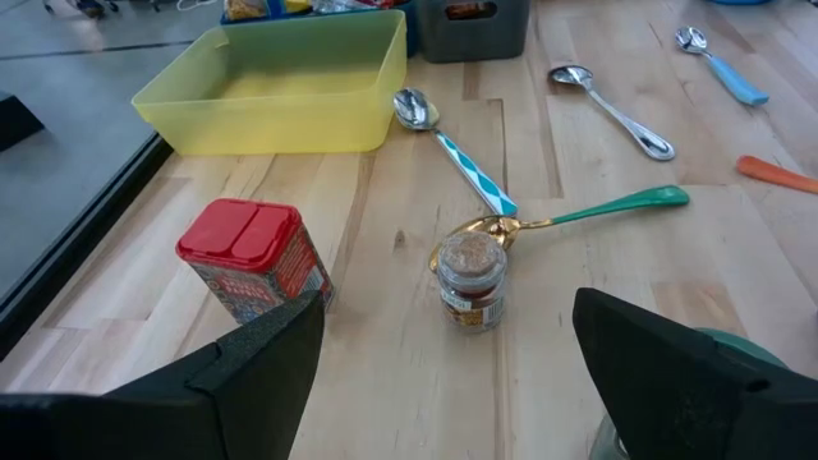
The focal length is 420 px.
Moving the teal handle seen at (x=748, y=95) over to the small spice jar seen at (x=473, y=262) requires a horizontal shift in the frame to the left.
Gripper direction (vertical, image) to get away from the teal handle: down.
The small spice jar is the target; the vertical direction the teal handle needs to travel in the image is down.
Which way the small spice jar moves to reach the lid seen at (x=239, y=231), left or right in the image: left.
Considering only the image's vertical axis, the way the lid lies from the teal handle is down.
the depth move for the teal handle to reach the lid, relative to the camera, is closer
